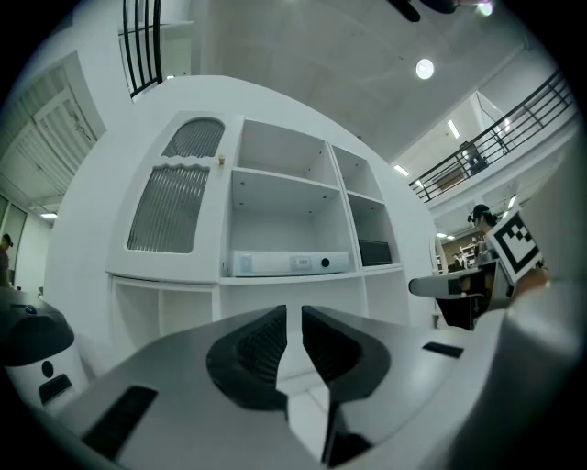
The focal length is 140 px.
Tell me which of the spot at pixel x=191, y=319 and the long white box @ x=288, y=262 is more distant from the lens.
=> The farther one is the spot at pixel x=191, y=319.
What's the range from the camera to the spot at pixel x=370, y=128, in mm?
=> Maybe 3125 mm.
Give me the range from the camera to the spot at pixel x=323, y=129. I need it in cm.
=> Roughly 118.7 cm.
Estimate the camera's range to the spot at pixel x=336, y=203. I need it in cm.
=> I'd say 52.6 cm.
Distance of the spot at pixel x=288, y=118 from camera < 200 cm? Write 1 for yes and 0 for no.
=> 1
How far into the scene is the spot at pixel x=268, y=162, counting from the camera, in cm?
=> About 71.9 cm.
